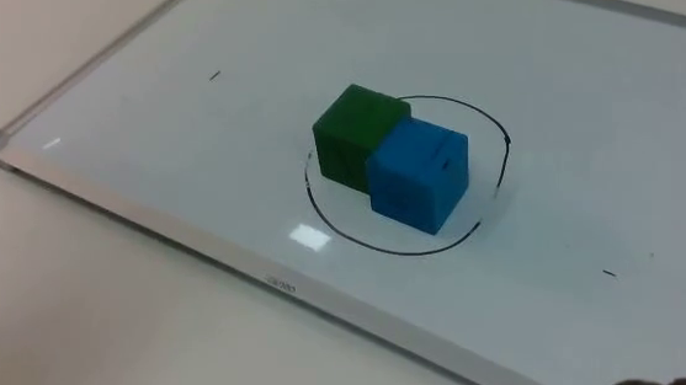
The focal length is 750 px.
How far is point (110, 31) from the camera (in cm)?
69.5
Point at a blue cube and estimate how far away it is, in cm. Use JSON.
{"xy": [418, 170], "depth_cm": 46.6}
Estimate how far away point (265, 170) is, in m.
0.553
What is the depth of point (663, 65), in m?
0.589
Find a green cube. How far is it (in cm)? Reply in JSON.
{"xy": [355, 124], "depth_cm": 49.9}
